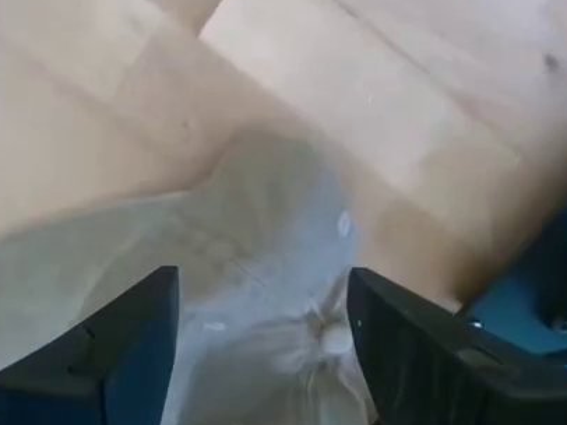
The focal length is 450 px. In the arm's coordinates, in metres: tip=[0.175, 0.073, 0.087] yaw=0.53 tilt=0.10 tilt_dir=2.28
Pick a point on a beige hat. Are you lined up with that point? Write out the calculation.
Beige hat: at (267, 404)
Spot straight below the gripper: (257, 201)
Error right in the image ≈ 0.006 m
Error up in the image ≈ -0.095 m
Image right, in the arm's axes = (cos(yaw), sin(yaw)) = (cos(0.53), sin(0.53)) = (0.863, 0.506)
Image up, in the arm's axes = (-sin(yaw), cos(yaw)) = (-0.506, 0.863)
Move = error right * image right + error up * image up = 0.006 * (0.863, 0.506) + (-0.095) * (-0.506, 0.863) = (0.053, -0.079) m
New position = tip + move = (0.175, 0.073) + (0.053, -0.079) = (0.228, -0.006) m
Length of the move = sqrt(0.053^2 + (-0.079)^2) = 0.095 m
Lined up (within 0.02 m)? 0.095 >= 0.02, so no
